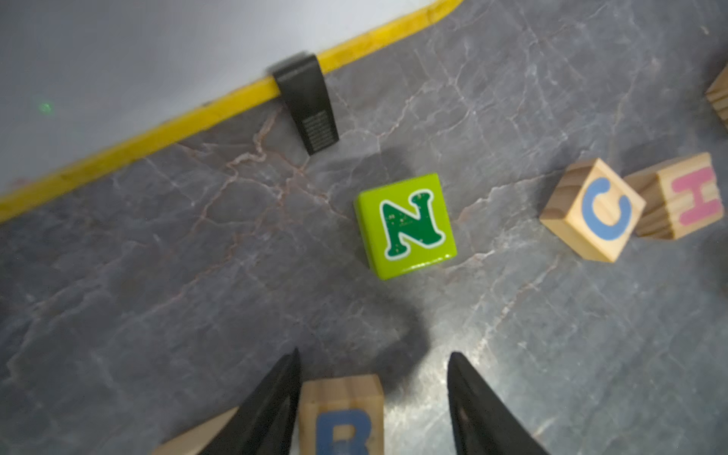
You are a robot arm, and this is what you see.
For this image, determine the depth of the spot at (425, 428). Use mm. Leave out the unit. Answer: 105
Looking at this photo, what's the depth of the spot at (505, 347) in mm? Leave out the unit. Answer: 111
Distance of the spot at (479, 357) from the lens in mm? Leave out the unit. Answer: 109
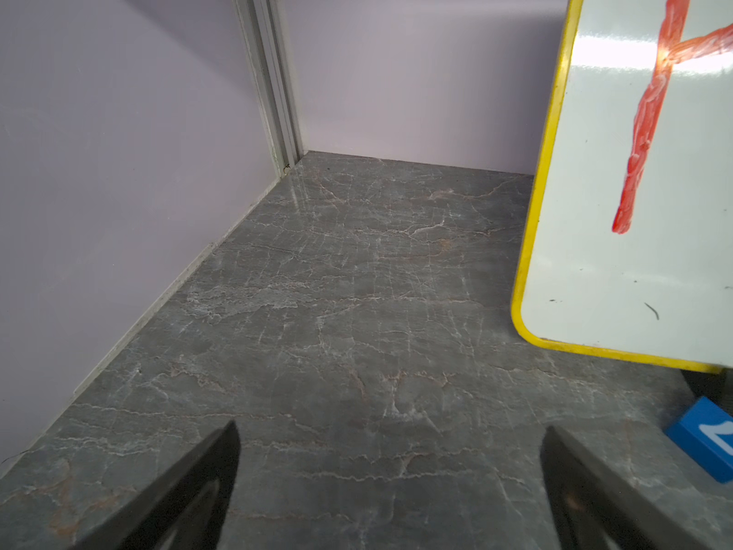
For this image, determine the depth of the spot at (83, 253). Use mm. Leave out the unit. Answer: 238
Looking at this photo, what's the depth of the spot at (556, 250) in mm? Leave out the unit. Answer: 169
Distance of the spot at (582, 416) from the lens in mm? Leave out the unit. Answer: 182
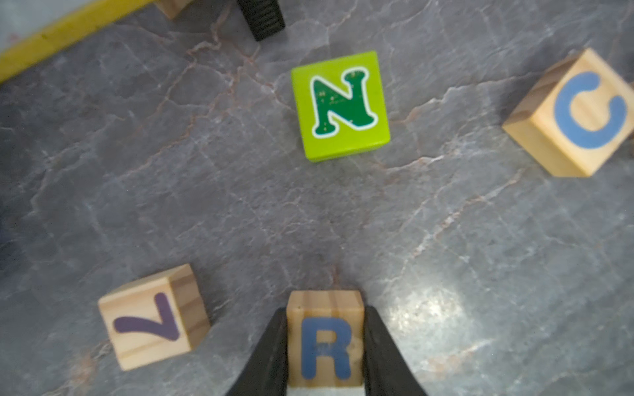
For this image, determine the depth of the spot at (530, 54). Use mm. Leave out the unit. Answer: 87
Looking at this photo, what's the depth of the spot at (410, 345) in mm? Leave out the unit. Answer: 97
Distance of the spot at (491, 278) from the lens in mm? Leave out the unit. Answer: 94
